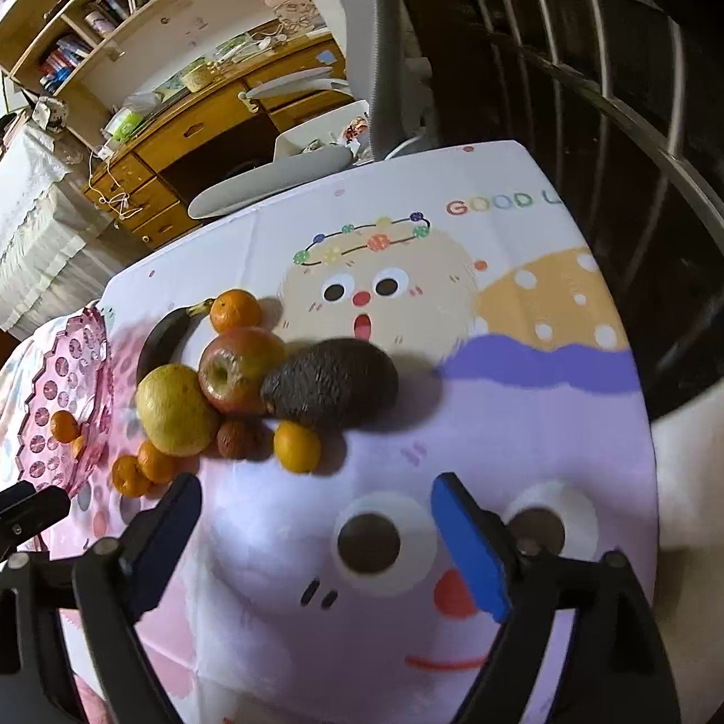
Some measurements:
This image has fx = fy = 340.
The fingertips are 9.0cm off the table.
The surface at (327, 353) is 5.5cm above the table.
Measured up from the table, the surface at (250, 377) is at 4.8cm.
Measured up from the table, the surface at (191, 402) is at 4.8cm.
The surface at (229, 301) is 3.5cm above the table.
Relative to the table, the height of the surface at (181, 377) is 5.6cm.
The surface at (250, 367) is 5.1cm above the table.
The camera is 21.1cm above the table.
